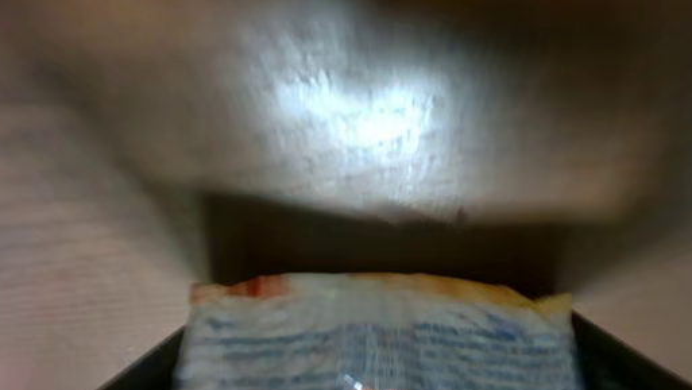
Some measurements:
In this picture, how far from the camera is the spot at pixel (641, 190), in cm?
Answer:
Around 6.3 cm.
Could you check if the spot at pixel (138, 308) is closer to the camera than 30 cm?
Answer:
Yes.
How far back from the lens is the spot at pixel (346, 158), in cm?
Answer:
Around 6.2 cm.
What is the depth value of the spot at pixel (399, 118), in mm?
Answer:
Around 55 mm.
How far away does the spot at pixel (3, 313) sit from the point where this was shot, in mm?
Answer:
Around 112 mm.
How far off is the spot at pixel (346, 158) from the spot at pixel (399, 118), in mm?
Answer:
Around 10 mm.
